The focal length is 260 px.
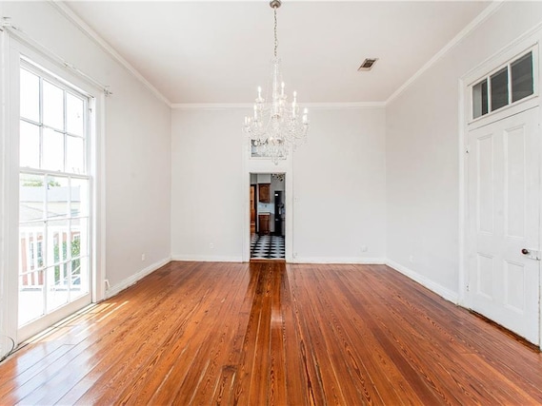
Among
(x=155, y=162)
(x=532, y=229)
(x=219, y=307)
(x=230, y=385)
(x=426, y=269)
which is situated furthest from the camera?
(x=155, y=162)

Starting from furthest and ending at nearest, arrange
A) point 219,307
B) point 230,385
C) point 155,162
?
point 155,162, point 219,307, point 230,385

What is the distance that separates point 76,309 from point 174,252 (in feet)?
8.58

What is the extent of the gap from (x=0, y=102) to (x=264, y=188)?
8.97m

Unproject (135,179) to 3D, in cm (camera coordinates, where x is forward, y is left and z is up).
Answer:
(409, 213, 38)

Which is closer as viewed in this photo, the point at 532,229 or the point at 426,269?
the point at 532,229

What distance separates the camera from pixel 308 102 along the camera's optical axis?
5.28 metres

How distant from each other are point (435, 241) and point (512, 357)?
1.78m

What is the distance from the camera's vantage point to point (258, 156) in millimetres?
5510

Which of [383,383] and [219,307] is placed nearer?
[383,383]

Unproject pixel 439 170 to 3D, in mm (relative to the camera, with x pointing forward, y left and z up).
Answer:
(3720, -2326, 449)

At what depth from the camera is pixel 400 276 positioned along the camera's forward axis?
14.9ft

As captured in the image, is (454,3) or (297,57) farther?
(297,57)

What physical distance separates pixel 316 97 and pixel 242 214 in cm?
273

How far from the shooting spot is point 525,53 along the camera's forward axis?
97.7 inches

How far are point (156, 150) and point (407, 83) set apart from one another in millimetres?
4539

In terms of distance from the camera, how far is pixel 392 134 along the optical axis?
5.11 m

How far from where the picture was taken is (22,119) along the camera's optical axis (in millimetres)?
2298

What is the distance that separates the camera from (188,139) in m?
5.54

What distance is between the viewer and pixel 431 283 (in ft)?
12.6

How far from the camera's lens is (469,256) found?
3177mm

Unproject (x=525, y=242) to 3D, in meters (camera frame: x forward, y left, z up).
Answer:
(2.48, -2.32, -0.36)

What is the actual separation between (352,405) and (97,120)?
3827 mm
